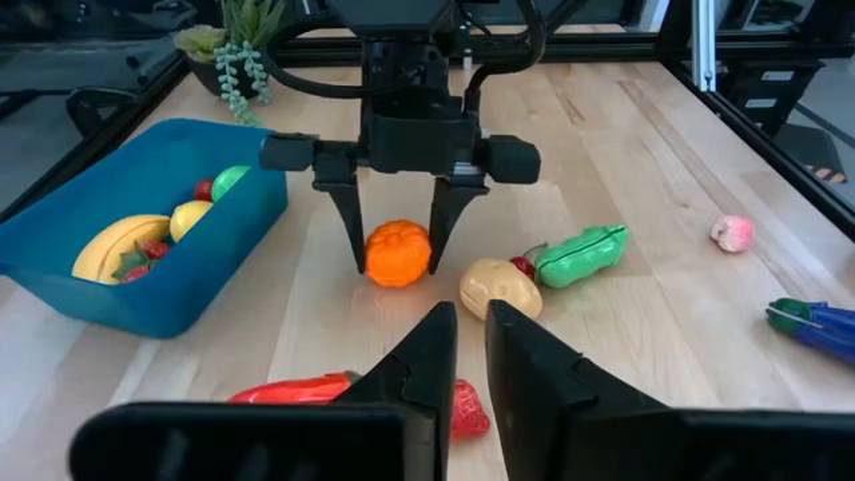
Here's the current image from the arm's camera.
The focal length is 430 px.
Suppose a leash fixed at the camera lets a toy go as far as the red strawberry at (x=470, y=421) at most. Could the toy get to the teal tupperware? no
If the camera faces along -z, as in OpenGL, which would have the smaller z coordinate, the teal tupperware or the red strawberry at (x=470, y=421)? the teal tupperware
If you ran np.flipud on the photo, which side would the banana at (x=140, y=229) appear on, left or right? left
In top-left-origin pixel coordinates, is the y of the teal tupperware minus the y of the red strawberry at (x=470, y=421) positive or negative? negative
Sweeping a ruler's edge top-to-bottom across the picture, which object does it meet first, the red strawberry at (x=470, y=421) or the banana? the banana
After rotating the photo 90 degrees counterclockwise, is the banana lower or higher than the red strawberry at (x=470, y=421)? lower
